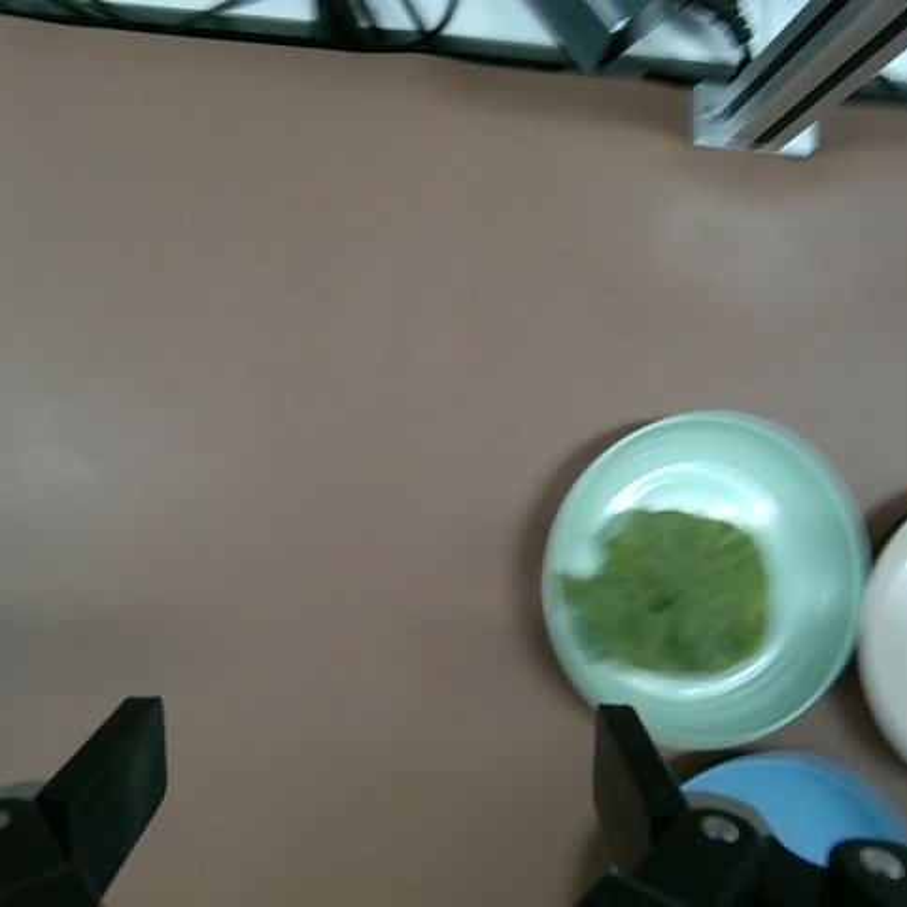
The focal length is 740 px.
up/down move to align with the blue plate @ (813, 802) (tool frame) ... 18 cm down
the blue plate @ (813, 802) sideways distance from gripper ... 25 cm right
